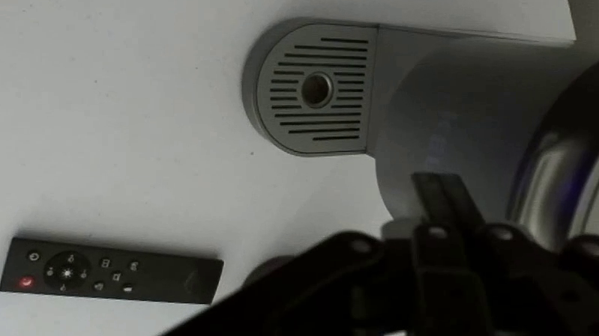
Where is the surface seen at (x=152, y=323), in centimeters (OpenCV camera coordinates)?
(-11.8, 12.6, 46.0)

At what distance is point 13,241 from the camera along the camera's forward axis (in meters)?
0.391

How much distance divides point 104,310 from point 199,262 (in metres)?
0.078

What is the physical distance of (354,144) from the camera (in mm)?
467

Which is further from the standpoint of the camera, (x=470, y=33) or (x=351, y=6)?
(x=470, y=33)

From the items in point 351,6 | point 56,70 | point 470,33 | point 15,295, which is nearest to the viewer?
point 56,70

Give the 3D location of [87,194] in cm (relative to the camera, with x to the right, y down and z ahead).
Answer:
(-15.1, 1.8, 40.9)

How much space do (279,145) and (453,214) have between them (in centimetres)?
30.9

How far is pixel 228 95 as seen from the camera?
0.432 metres

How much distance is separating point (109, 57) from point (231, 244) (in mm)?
178

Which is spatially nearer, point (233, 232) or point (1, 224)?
point (1, 224)

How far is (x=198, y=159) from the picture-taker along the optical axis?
43.7 centimetres

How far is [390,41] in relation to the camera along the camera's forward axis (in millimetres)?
450

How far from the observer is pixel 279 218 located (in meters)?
0.483

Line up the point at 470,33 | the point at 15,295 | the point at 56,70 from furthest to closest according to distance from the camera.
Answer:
the point at 470,33, the point at 15,295, the point at 56,70

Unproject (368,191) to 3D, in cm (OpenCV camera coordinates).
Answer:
(6.6, 2.2, 51.8)

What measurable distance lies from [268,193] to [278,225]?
32mm

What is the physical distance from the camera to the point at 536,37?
0.560 meters

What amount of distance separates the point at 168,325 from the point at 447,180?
36.6 cm

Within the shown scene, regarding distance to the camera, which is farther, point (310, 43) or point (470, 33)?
point (470, 33)

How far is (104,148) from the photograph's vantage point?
40.5cm

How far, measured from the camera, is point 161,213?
437 mm

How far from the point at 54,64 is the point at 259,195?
0.184 m
